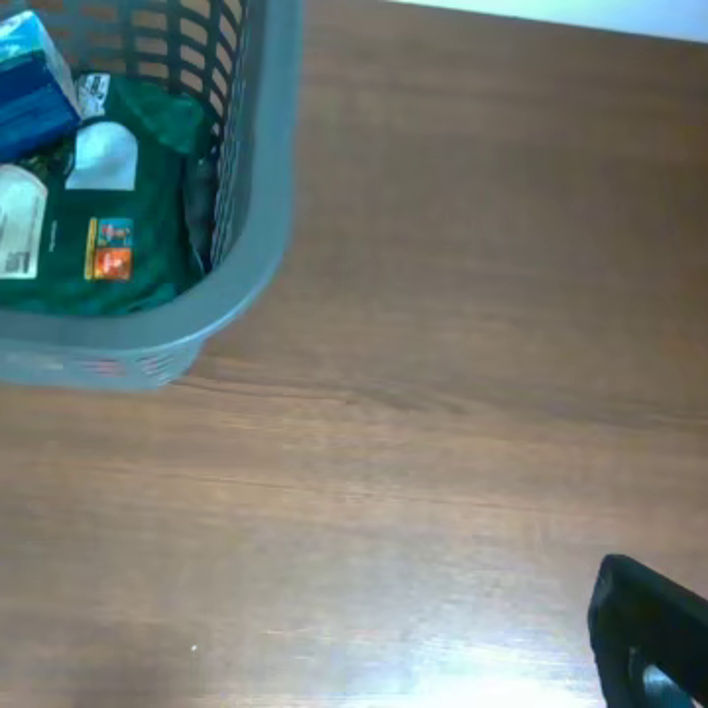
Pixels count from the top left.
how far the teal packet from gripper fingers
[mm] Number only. 365
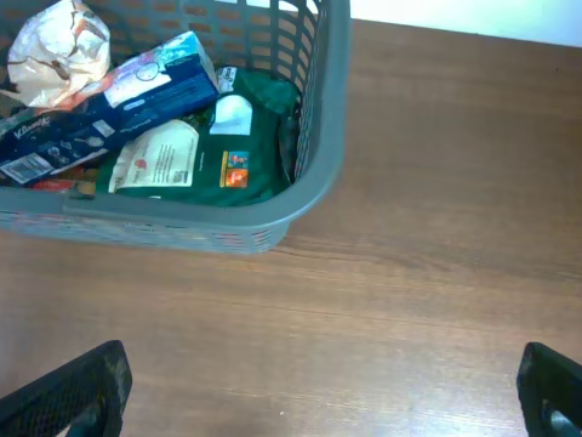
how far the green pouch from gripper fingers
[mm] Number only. 374
